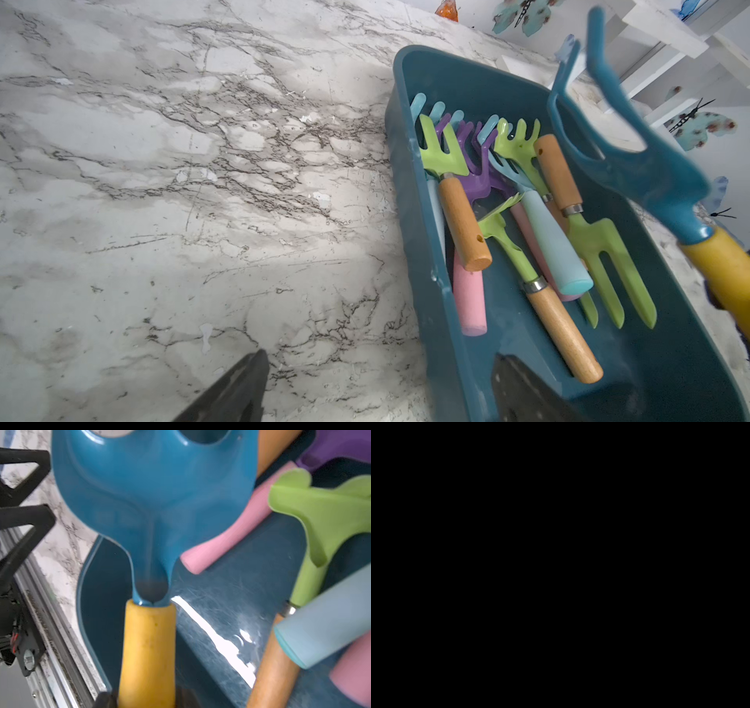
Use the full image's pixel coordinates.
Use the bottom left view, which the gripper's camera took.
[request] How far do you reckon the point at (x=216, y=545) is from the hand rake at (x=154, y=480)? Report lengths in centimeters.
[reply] 11.2 centimeters
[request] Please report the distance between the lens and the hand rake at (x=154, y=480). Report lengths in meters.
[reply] 0.088 meters
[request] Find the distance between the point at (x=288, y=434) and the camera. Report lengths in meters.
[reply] 0.177 meters
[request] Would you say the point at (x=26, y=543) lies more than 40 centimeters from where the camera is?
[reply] No
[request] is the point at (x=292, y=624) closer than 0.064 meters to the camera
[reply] No
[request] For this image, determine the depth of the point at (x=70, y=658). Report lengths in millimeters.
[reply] 341 millimeters
